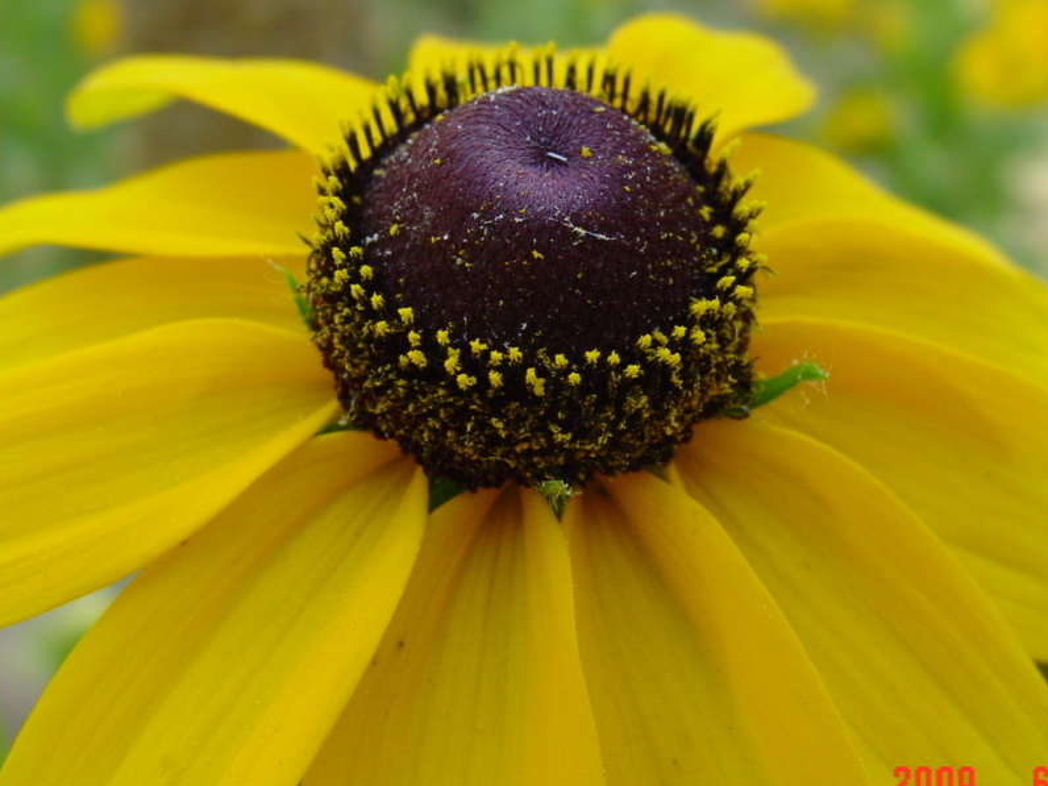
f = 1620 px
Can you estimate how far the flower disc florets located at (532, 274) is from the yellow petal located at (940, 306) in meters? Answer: Around 0.02 m.
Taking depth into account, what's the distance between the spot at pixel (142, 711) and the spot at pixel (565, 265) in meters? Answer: Around 0.02 m.
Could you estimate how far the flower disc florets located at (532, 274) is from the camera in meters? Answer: Around 0.06 m.
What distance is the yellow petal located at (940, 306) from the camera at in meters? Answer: Around 0.07 m.
